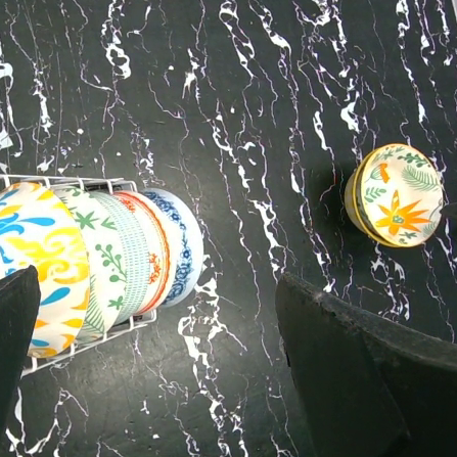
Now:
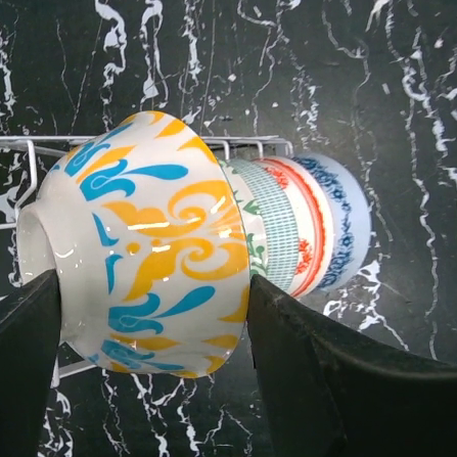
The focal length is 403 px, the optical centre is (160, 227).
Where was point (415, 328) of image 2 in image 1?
[249, 330]
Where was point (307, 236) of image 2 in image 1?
[155, 251]
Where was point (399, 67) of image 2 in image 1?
[209, 126]
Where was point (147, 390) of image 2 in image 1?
[20, 439]
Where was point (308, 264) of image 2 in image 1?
[158, 273]
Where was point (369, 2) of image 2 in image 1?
[182, 78]
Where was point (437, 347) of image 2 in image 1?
[266, 343]
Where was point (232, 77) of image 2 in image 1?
[80, 131]
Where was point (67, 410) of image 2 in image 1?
out of view
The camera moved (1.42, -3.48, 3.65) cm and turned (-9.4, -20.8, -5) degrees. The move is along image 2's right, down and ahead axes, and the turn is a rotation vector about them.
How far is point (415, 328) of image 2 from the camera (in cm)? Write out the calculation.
Same point in image 1: (249, 330)
Lens distortion: small
Corrected for the turn = (249, 330) rotated by (9.4, 20.8, 5) degrees = (410, 287)
Parallax in y = 287 - 328 = -41 px
Pixels from centre = 287 - 227 = 60 px
Depth = (focal length · move down - pixels from centre · move ahead) / parallax = (403 · (-3.48) - 60 · 3.65) / (-41) = (-1402.44 - 219) / (-41) = -1621.44 / (-41) = 39.5 cm
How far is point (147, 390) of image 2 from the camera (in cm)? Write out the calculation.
Same point in image 1: (20, 439)
Lens distortion: small
Corrected for the turn = (20, 439) rotated by (9.4, 20.8, 5) degrees = (163, 346)
Parallax in y = 346 - 390 = -44 px
Pixels from centre = 346 - 227 = 119 px
Depth = (focal length · move down - pixels from centre · move ahead) / parallax = (403 · (-3.48) - 119 · 3.65) / (-44) = (-1402.44 - 434.35) / (-44) = -1836.79 / (-44) = 41.7 cm
